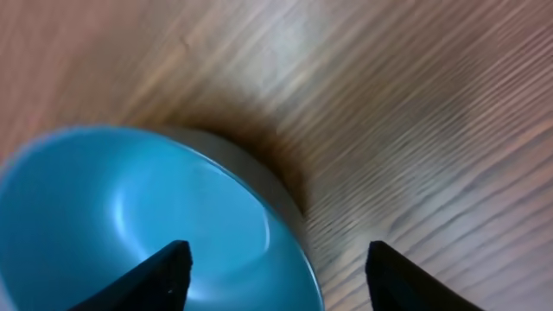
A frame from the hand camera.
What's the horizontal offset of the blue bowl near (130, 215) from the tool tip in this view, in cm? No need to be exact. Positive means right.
-10
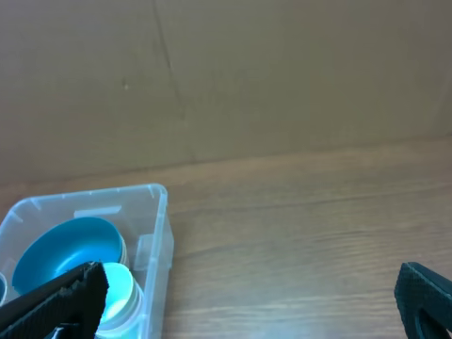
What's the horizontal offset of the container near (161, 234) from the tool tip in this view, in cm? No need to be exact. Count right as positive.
-13
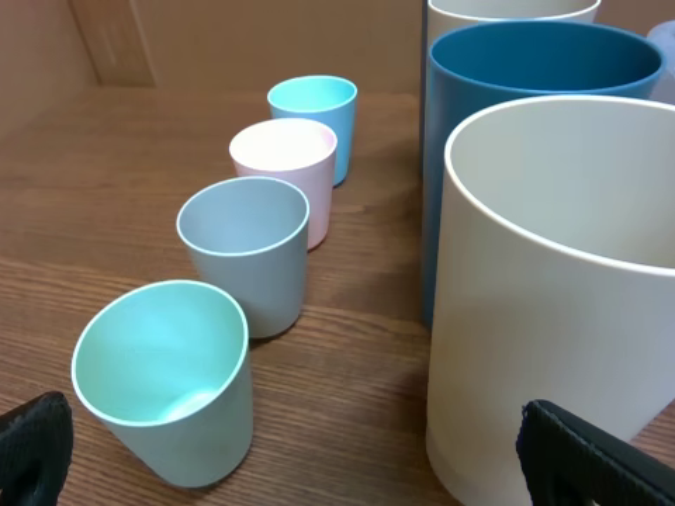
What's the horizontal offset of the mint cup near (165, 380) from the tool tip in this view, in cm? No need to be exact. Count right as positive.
-7
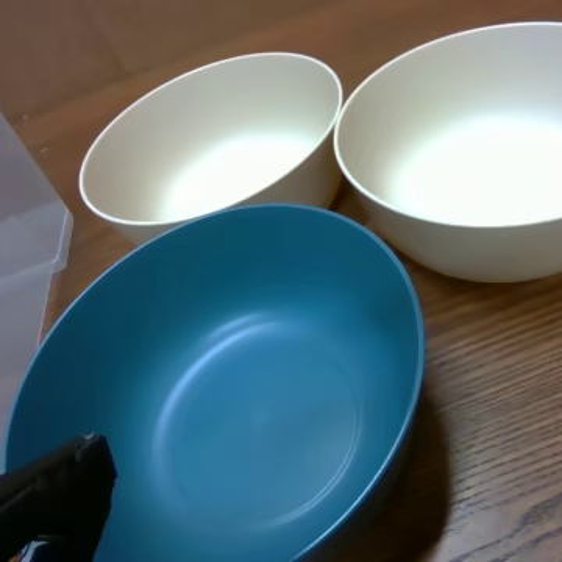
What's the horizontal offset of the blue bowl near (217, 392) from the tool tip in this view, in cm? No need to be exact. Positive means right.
-7
